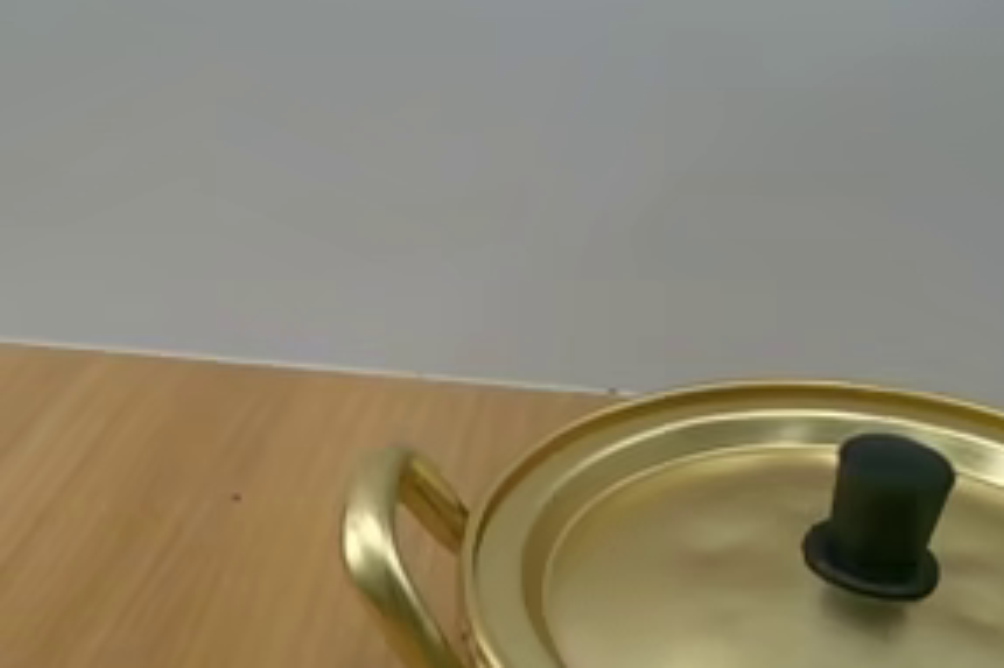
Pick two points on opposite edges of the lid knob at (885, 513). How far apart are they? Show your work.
Real span ~ 3.0 cm
Opposite edges: (859, 593), (909, 443)
Span in the image = sqrt((909 - 859)**2 + (593 - 443)**2) = 158 px
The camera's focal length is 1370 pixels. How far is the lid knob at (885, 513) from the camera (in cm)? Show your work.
Distance = focal length * real span / span in the image = 1370 * 3.0 / 158 = 26.0 cm
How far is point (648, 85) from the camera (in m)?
0.445
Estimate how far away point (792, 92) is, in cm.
44.0
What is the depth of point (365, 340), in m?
0.505
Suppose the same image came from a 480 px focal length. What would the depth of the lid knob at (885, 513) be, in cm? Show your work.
Distance = focal length * real span / span in the image = 480 * 3.0 / 158 = 9.1 cm
